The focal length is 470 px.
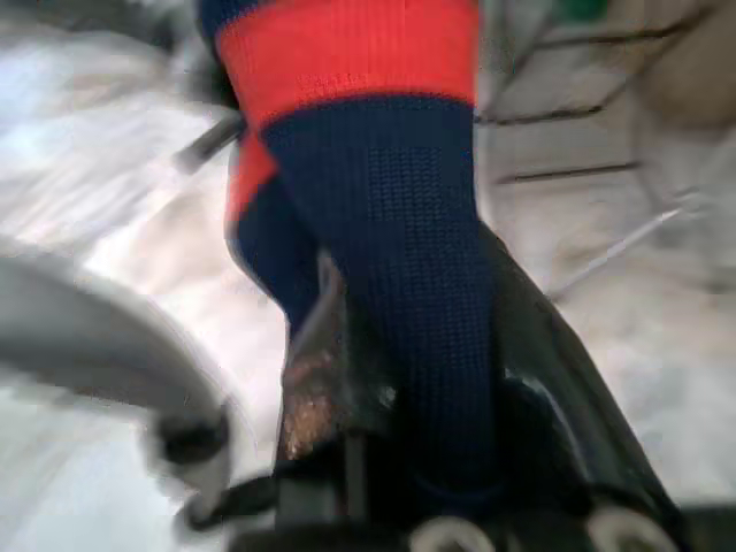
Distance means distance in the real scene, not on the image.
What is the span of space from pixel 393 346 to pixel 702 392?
3.556ft

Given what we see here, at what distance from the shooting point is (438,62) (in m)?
0.063

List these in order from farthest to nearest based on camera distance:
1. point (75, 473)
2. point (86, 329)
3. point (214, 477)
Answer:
point (75, 473), point (214, 477), point (86, 329)

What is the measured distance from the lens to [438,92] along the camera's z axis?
6.2 cm

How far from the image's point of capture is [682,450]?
837mm

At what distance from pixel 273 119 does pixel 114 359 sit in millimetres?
362

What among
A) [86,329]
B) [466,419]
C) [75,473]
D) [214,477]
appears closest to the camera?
[466,419]

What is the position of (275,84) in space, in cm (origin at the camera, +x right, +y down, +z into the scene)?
(-1.3, -2.6, 6.5)

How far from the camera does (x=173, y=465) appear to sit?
1.582 feet

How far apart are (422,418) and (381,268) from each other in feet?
0.064

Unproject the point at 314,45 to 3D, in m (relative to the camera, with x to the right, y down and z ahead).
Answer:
(-0.007, -0.031, 0.064)

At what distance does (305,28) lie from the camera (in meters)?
0.064

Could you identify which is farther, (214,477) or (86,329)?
(214,477)

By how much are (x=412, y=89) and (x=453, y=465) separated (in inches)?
1.92

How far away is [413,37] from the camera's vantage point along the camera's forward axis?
62 mm

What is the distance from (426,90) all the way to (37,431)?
44.06 inches

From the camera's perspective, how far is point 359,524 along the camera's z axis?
6.3cm

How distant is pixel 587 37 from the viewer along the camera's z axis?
35.17 inches

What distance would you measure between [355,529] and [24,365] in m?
0.336

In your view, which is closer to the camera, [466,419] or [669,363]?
[466,419]

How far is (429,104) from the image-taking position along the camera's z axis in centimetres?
6.1

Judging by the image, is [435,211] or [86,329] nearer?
[435,211]

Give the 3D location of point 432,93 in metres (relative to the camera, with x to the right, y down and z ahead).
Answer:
(0.009, -0.024, 0.062)
